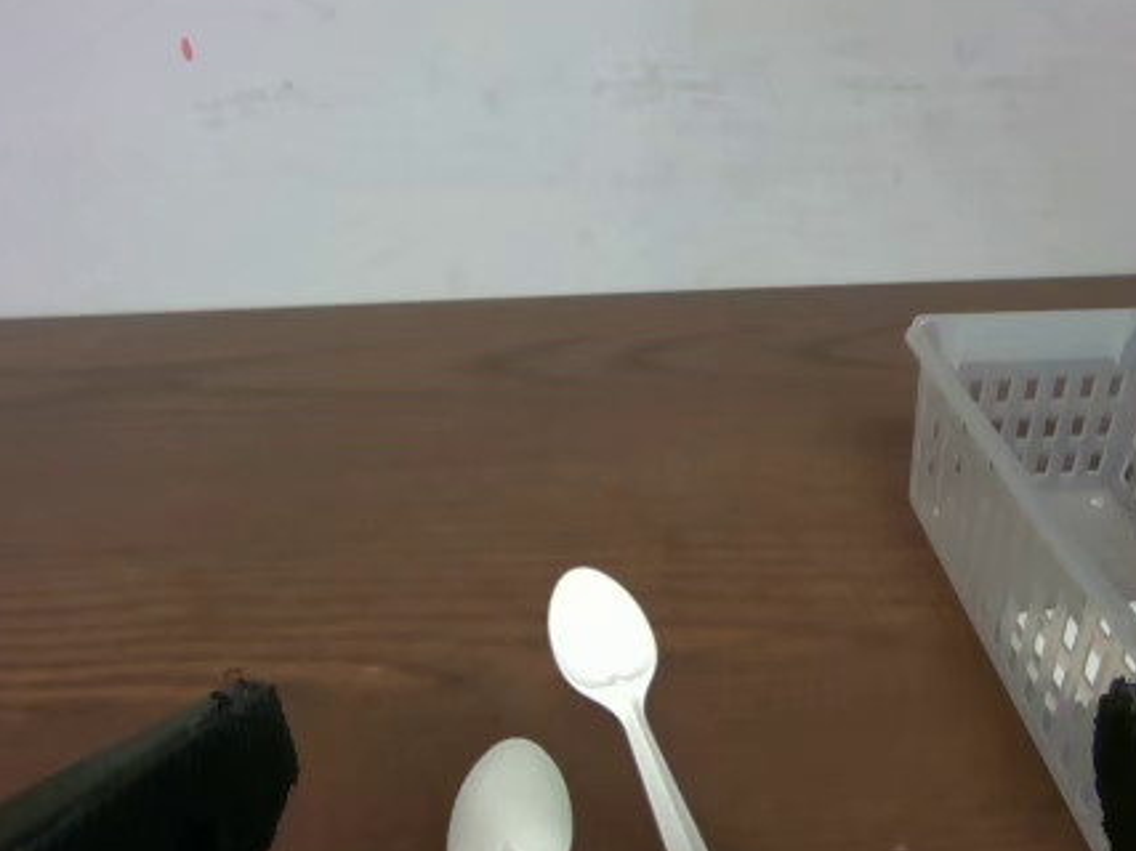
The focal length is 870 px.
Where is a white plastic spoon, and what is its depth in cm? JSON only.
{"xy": [512, 823], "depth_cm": 26.1}
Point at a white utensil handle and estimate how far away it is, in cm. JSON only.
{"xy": [685, 847], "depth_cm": 26.0}
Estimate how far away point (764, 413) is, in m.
0.480
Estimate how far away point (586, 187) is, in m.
0.558
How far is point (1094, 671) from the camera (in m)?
0.246
